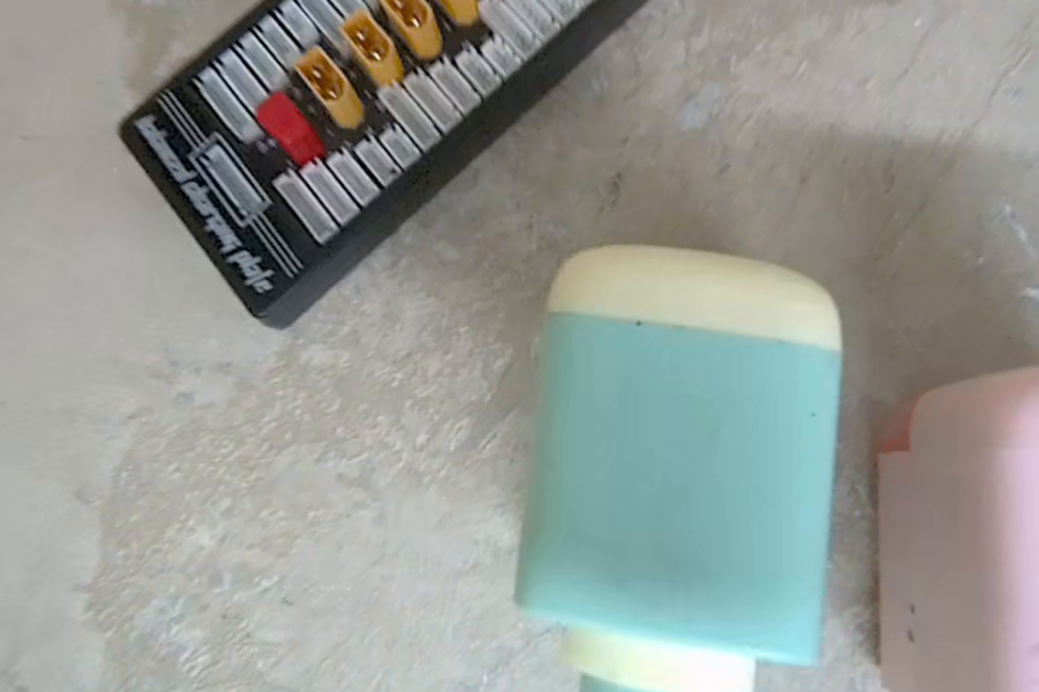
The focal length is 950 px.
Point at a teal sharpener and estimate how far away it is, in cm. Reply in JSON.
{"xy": [673, 555], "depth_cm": 16.0}
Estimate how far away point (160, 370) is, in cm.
25.8
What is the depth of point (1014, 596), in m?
0.155
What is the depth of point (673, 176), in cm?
25.7
